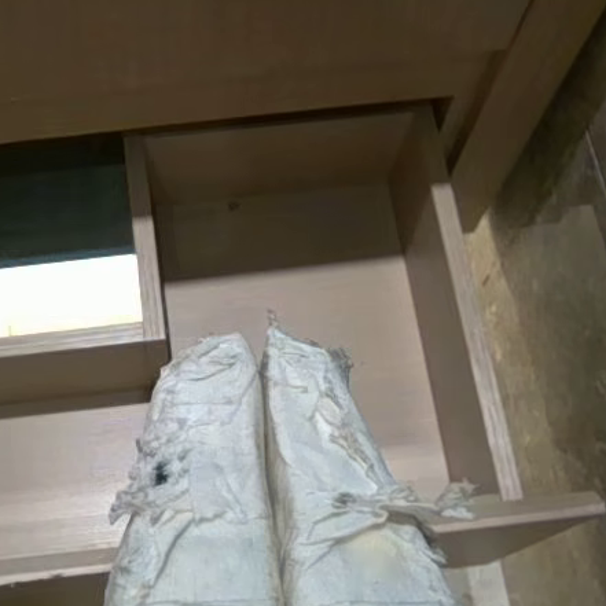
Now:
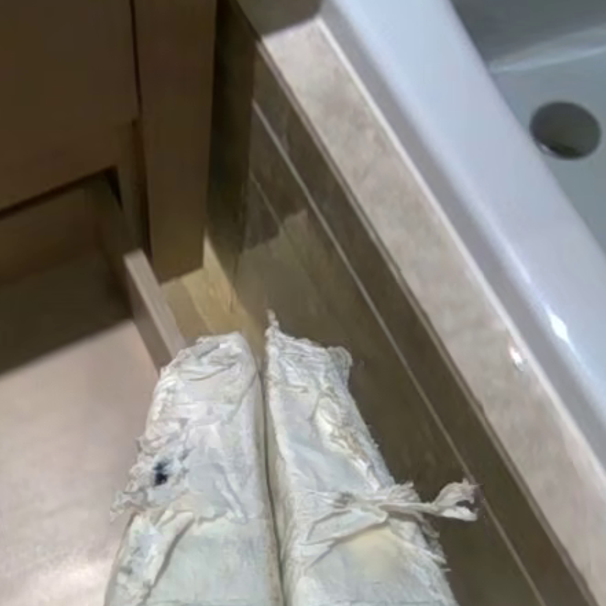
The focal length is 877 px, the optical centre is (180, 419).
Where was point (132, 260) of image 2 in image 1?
[439, 192]
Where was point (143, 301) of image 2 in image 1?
[438, 235]
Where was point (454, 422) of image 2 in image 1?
out of view
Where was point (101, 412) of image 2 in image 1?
[350, 333]
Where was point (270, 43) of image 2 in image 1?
out of view
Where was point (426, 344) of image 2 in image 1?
out of view
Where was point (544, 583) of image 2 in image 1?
out of view
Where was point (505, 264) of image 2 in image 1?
out of view
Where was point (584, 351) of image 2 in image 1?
out of view
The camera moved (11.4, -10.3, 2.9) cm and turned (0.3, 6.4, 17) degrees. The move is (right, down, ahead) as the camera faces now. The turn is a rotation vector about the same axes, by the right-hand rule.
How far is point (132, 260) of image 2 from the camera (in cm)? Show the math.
Match in image 1: (439, 192)
Lens distortion: small
Without the rotation = (439, 192) rotated by (-0.3, -6.4, -17) degrees = (262, 152)
Disparity in x = 262 − 132 = 130 px
Pixels from centre = 262 − 180 = 82 px
Depth = (focal length × move right − pixels from centre × move ahead) / disparity = (877 × 11.4 − 82 × 2.9) / 130 = (9997.8 − 237.8) / 130 = 9760 / 130 = 75.1 cm
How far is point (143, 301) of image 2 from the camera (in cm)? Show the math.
Match in image 1: (438, 235)
Lens distortion: small
Without the rotation = (438, 235) rotated by (-0.3, -6.4, -17) degrees = (274, 192)
Disparity in x = 274 − 143 = 131 px
Pixels from centre = 274 − 180 = 94 px
Depth = (focal length × move right − pixels from centre × move ahead) / disparity = (877 × 11.4 − 94 × 2.9) / 131 = (9997.8 − 272.6) / 131 = 9725.2 / 131 = 74.2 cm
